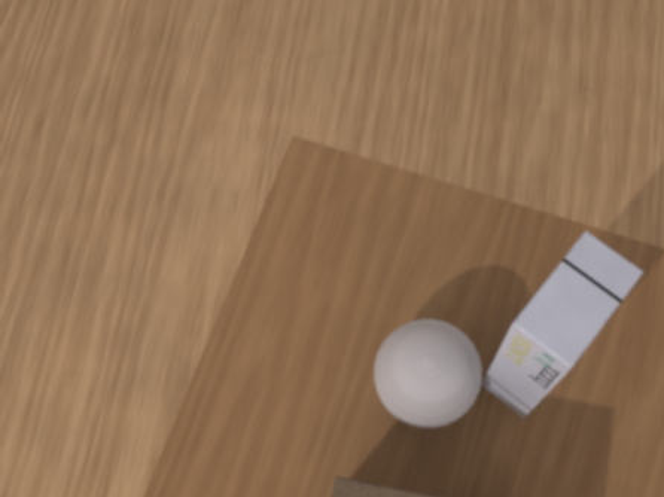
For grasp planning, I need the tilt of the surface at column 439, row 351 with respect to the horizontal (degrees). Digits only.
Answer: 16
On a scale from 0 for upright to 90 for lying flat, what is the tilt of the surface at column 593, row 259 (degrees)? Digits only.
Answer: 90
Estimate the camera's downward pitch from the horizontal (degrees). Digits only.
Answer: 70
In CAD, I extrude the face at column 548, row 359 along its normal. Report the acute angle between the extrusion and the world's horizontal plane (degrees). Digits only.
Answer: 1
